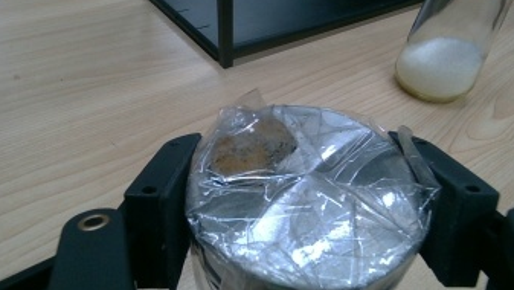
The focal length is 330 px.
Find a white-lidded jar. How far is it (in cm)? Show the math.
Position in the image: (462, 12)
Opposite edges: (426, 0), (495, 34)
Apparent size = √((495 - 426)² + (34 - 0)²) = 77 px
Actual size ≈ 6.7 cm
Depth = focal length · actual size / apparent size = 330 · 6.7 / 77 = 28.7 cm
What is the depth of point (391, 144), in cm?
8.8
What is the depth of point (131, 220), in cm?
7.1
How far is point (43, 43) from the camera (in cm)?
35.4
